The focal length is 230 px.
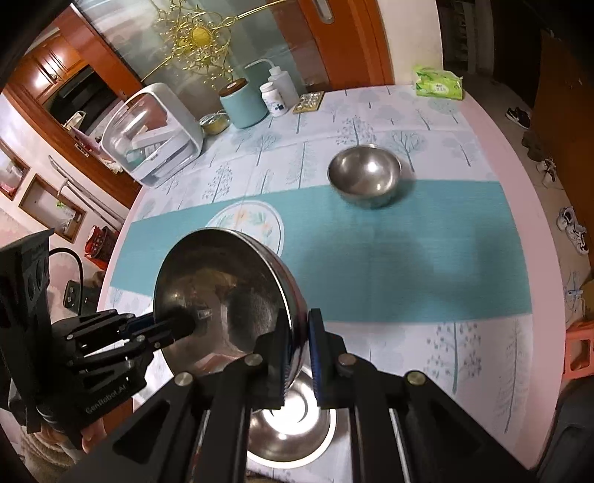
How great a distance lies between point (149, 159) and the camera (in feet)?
1.700

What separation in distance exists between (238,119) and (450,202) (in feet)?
1.880

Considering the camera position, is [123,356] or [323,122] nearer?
[123,356]

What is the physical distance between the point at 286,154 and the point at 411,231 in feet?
1.018

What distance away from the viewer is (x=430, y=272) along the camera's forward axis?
0.266 metres

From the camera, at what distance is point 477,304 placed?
0.223 metres

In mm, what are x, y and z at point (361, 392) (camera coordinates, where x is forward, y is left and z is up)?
(60, -20, -42)

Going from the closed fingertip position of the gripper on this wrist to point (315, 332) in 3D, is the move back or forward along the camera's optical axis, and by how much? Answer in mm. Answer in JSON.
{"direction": "back", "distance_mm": 32}

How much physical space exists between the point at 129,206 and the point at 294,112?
1355 mm

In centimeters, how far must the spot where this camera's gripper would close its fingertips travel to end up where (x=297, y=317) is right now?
1.8

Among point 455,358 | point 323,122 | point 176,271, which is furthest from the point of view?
point 323,122

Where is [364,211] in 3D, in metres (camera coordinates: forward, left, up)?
(0.338, -0.103, 0.068)

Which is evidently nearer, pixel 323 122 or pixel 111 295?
pixel 323 122

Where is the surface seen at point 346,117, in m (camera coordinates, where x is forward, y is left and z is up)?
(0.453, -0.114, 0.324)

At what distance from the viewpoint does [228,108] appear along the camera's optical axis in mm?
517

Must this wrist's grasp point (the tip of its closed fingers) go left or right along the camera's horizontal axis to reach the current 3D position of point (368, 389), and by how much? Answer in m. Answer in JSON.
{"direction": "right", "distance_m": 0.021}

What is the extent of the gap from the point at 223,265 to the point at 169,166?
0.620m

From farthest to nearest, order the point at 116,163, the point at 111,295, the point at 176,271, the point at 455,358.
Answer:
the point at 116,163 > the point at 111,295 > the point at 455,358 > the point at 176,271

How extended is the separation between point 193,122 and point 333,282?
0.648m

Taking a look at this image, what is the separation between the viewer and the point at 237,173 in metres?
0.491

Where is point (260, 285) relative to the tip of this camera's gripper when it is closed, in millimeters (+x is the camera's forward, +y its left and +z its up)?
(29, 28, 16)

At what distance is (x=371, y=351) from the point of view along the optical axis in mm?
254

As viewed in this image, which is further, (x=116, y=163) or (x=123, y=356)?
(x=116, y=163)

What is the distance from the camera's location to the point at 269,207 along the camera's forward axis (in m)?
0.408

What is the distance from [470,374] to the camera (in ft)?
0.629

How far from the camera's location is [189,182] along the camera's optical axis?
55.9 cm

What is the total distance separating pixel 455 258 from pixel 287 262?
24.9cm
